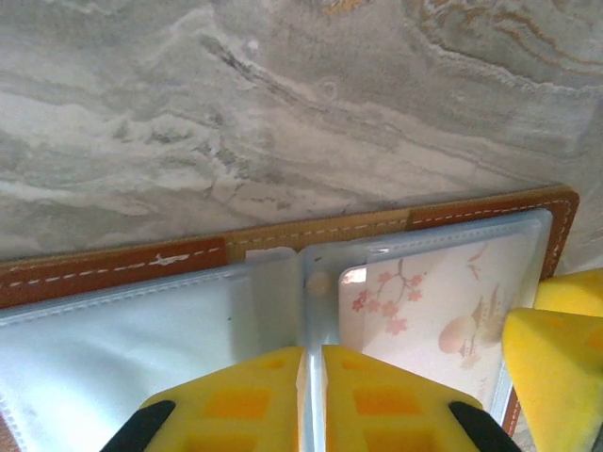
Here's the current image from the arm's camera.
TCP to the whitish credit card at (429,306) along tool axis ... 1.1 cm.
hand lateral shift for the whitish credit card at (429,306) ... 3.1 cm right.
